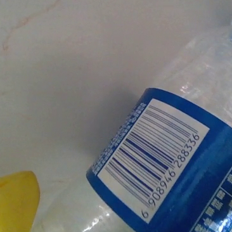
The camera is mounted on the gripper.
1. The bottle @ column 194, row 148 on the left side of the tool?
no
